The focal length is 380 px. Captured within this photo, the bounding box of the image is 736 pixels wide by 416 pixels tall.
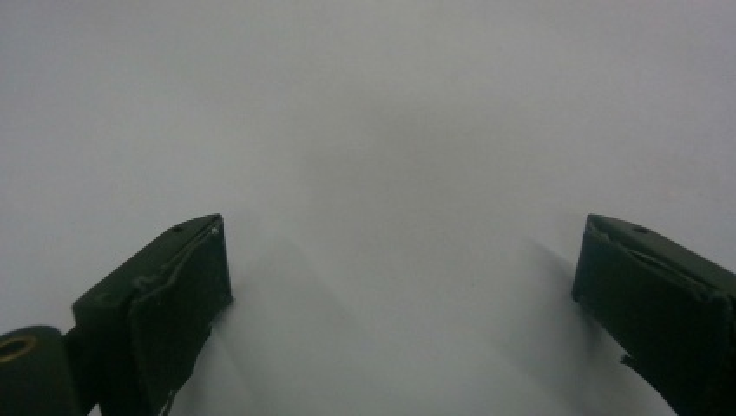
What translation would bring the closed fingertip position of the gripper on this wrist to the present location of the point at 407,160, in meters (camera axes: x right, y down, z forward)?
(0.004, -0.022, 0.008)

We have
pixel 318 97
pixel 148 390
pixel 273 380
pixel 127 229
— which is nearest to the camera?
pixel 148 390

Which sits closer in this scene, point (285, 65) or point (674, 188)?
point (674, 188)

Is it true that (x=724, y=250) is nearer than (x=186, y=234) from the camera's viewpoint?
No

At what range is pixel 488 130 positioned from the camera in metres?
0.127

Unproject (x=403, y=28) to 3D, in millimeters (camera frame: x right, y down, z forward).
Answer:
(15, -75, 156)

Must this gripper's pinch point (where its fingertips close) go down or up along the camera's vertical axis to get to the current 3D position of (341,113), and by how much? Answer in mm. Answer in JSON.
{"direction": "up", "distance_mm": 39}

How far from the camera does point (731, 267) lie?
101mm

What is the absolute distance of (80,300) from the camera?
0.055 m

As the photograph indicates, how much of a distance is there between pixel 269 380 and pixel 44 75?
150 mm

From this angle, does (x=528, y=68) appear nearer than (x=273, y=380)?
No

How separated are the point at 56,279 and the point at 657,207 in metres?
0.173

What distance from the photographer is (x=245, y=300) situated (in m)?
0.098

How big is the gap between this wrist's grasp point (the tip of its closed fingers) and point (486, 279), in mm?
29

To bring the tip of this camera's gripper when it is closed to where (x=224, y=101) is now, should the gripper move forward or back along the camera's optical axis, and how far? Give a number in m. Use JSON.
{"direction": "forward", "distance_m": 0.024}

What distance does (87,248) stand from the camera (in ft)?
0.352

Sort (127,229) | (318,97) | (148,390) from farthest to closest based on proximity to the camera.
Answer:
(318,97)
(127,229)
(148,390)

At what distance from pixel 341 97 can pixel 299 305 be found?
0.076 meters

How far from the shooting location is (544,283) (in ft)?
0.329

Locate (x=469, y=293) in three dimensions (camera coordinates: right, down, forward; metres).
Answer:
(0.027, 0.023, 0.099)

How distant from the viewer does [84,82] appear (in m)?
0.143

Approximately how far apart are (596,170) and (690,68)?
0.224 ft

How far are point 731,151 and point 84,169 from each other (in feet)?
0.688

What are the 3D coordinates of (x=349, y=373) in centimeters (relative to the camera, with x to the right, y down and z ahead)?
(-0.4, 4.0, 9.0)

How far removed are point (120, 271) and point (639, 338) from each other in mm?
91

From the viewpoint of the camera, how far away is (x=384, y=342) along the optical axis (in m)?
0.093

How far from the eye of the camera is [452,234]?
107 millimetres
